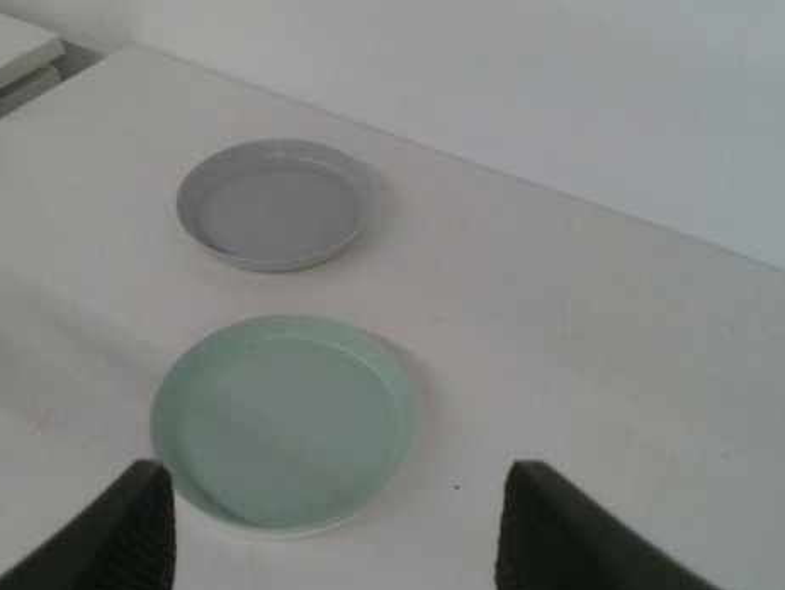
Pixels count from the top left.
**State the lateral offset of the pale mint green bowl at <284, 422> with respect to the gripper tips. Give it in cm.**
1.6 centimetres left.

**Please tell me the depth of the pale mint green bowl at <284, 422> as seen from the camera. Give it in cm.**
~54.2 centimetres.

